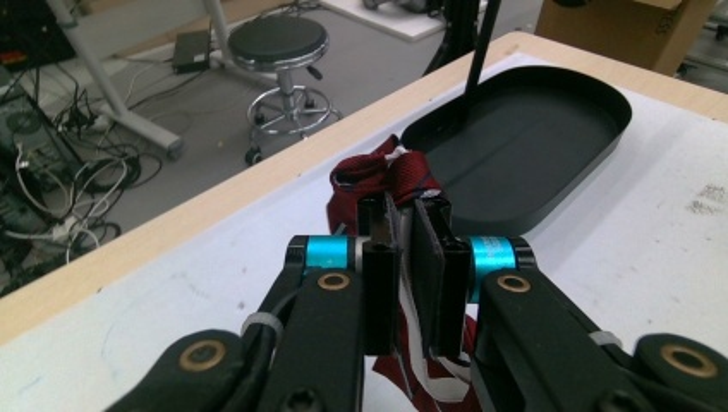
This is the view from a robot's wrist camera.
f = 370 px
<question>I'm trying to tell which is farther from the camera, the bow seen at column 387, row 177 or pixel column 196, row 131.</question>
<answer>Pixel column 196, row 131</answer>
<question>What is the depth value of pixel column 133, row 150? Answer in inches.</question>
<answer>58.7 in</answer>
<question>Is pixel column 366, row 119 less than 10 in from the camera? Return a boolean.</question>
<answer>False</answer>
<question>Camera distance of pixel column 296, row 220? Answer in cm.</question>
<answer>34.7 cm</answer>
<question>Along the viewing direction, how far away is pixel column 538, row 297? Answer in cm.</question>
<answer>6.7 cm</answer>
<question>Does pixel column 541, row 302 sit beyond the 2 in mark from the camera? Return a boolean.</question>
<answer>True</answer>
